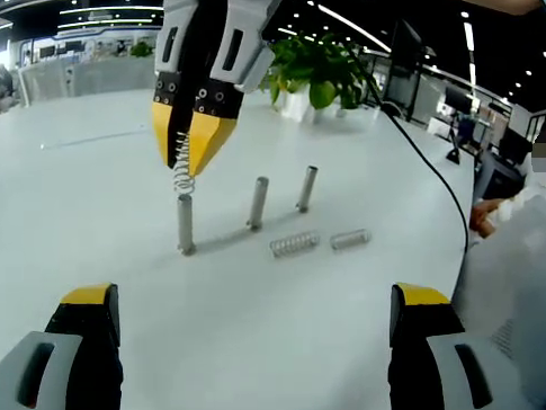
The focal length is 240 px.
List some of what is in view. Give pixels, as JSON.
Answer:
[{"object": "spring", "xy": [181, 177]}]

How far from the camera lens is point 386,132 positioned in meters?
0.911

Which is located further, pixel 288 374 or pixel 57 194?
pixel 57 194

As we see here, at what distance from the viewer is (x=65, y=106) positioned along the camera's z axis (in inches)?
21.86

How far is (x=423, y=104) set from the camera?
454.9 cm

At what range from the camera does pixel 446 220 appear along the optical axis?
36.0cm

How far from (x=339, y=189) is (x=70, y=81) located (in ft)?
3.650

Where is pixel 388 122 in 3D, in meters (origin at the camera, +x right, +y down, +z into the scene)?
(0.691, -0.465, 1.220)

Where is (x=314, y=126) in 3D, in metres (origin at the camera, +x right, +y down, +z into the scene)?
(0.133, -0.240, 0.704)

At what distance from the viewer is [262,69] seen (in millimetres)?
124

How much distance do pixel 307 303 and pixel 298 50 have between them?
652mm

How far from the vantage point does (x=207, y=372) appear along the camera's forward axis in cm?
12.5

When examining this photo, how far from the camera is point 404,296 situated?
0.088 meters

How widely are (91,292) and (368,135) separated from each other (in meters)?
0.842

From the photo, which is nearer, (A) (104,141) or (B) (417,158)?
(A) (104,141)

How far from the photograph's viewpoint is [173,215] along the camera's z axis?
0.248m

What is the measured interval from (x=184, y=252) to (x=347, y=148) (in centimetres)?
49.6
